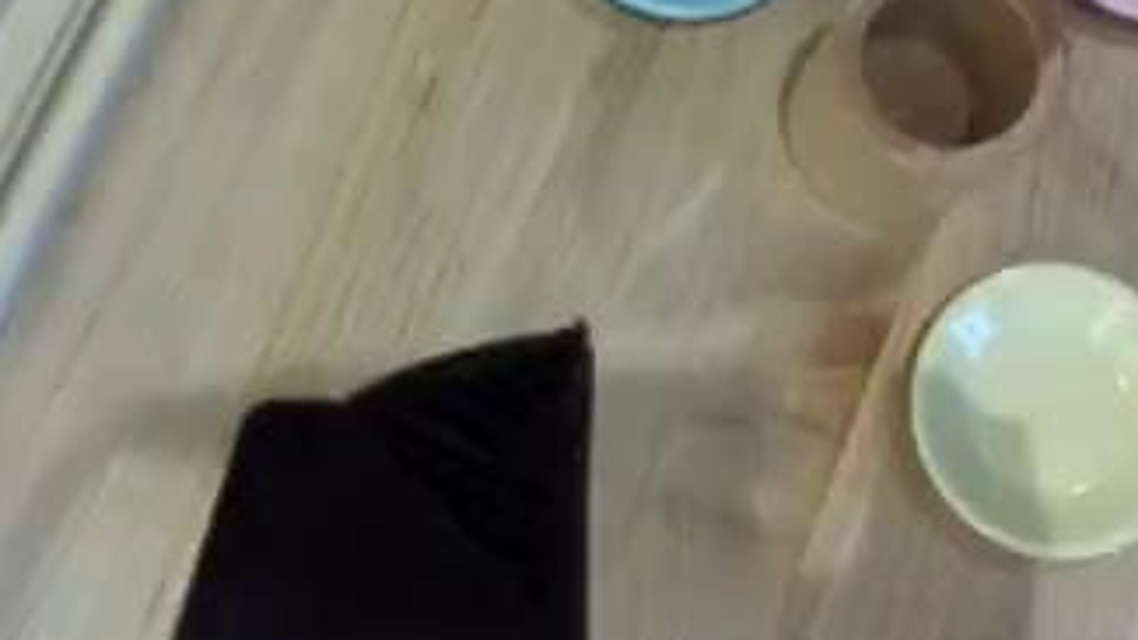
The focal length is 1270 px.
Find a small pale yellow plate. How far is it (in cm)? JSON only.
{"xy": [1055, 407], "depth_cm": 35.2}
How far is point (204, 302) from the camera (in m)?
0.35
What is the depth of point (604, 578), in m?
0.34
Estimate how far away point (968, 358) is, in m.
0.35
